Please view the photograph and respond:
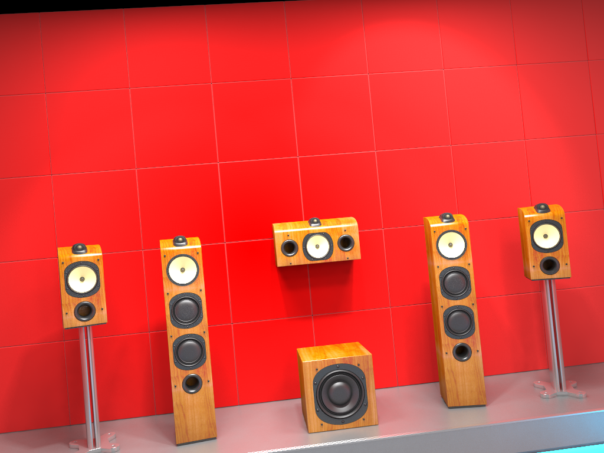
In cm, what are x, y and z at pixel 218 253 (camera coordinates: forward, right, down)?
(323, -51, 17)

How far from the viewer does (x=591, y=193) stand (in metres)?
3.46

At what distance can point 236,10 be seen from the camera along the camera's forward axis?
10.8ft

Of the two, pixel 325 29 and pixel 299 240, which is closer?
pixel 299 240

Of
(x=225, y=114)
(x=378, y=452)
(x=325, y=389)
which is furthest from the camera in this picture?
(x=225, y=114)

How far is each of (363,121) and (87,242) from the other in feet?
6.12

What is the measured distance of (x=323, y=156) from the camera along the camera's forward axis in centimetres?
331

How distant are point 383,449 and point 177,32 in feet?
8.73

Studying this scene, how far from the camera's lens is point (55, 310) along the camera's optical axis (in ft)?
10.3

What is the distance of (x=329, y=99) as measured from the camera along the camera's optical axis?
3329 mm

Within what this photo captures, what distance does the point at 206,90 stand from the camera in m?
3.26

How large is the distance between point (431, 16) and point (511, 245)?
1575 millimetres

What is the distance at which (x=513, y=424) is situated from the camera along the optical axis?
2.54 meters

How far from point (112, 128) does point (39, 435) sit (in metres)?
1.83

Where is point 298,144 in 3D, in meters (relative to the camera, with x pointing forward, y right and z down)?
(3.30, -0.02, -0.52)

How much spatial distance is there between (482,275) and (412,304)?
49 cm

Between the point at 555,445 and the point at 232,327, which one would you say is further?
the point at 232,327

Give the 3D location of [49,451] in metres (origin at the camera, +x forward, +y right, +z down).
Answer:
(2.70, -1.31, 1.16)

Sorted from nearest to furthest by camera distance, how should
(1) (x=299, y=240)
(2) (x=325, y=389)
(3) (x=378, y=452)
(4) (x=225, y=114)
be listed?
1. (3) (x=378, y=452)
2. (2) (x=325, y=389)
3. (1) (x=299, y=240)
4. (4) (x=225, y=114)

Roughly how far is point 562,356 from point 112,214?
272 centimetres

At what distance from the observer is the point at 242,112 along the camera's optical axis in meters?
3.28

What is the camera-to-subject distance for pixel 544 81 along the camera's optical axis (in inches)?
136

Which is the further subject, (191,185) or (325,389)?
(191,185)
